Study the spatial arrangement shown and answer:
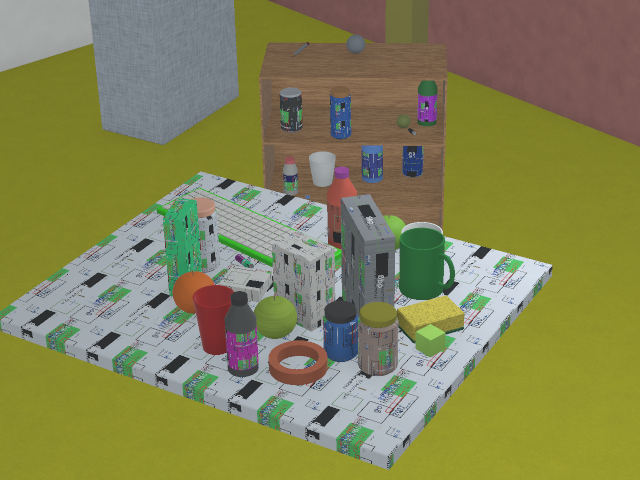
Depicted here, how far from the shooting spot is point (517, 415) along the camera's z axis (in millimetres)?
3612

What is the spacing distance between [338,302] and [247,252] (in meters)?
0.40

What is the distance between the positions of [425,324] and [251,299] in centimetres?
36.3

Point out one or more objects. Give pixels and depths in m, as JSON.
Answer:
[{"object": "box", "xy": [181, 240], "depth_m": 2.639}, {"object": "jar", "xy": [340, 331], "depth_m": 2.465}]

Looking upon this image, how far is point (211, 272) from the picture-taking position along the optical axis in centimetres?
278.7

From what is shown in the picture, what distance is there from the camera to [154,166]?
16.113 feet

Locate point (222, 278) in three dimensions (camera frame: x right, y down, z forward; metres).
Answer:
(-0.197, 0.078, 2.766)

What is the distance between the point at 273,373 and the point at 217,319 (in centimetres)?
14.2

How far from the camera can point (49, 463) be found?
11.406 ft

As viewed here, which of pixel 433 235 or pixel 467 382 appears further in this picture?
pixel 467 382

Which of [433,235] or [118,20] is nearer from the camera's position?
[433,235]

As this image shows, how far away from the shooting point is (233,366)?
2.46 m

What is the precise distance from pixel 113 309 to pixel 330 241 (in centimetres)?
48.3

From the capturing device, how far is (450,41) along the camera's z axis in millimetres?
5536

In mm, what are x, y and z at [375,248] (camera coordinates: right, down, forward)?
(99, 15, 2456)

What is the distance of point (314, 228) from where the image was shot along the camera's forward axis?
2937 millimetres

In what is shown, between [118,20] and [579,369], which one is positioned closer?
[579,369]

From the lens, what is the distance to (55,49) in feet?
19.13
